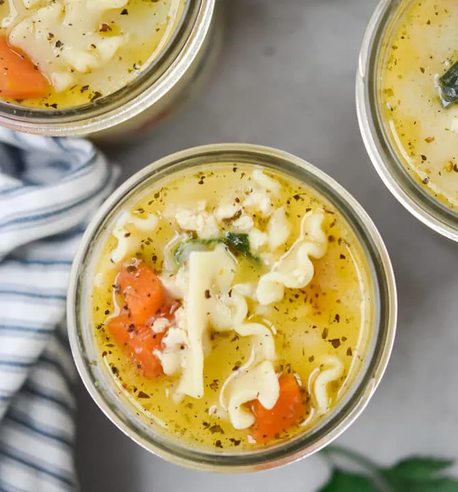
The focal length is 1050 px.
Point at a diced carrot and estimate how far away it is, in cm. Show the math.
Pixel: (279, 411)
Endpoints: (256, 441), (298, 383)
Apparent size = sqrt((298 - 256)^2 + (441 - 383)^2) = 72 px
Real size: about 2.2 cm
Depth = focal length * real size / apparent size = 1050 * 2.2 / 72 = 32.1 cm
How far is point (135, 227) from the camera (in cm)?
33.9
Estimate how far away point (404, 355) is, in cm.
36.7
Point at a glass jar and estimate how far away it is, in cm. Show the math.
Pixel: (141, 420)
Endpoints: (70, 338), (395, 289)
Apparent size = sqrt((395 - 70)^2 + (338 - 289)^2) = 329 px
Real size: about 10.6 cm
Depth = focal length * real size / apparent size = 1050 * 10.6 / 329 = 33.8 cm
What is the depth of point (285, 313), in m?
0.331
